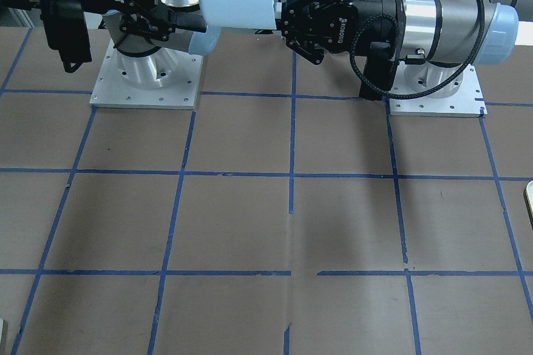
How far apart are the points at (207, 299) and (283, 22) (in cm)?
53.1
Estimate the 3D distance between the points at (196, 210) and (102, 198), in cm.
20.6
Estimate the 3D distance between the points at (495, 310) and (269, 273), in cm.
45.6
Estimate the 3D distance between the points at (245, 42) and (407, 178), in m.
0.605
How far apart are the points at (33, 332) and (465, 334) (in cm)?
80.4
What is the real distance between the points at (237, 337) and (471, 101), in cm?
81.4
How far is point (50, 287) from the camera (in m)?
0.811
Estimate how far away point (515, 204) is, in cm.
95.5
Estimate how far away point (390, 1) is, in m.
0.518
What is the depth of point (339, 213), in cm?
92.7
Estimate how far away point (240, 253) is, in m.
0.868
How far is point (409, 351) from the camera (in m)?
0.788
